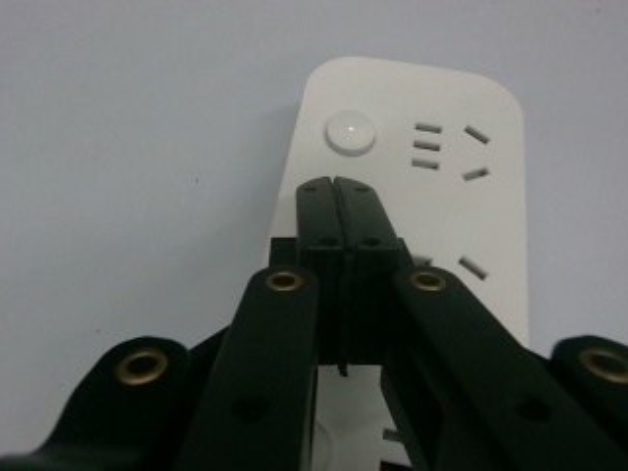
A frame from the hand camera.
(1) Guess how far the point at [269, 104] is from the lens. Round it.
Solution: approx. 7 inches
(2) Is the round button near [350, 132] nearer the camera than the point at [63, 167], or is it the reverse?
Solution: the round button near [350, 132]
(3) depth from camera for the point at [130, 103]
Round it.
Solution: approx. 7 inches
